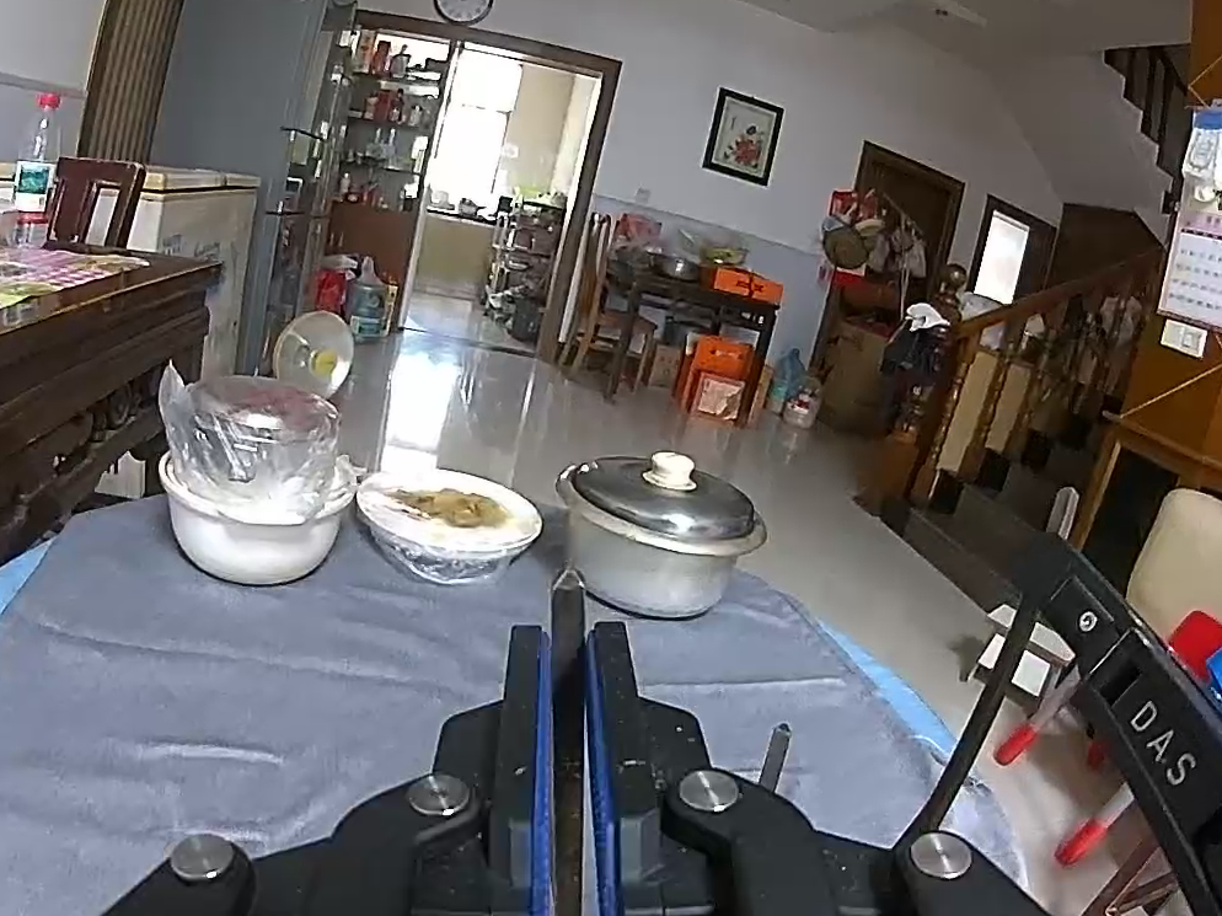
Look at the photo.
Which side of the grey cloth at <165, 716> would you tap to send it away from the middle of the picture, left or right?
right
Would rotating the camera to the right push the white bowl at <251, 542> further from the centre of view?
yes
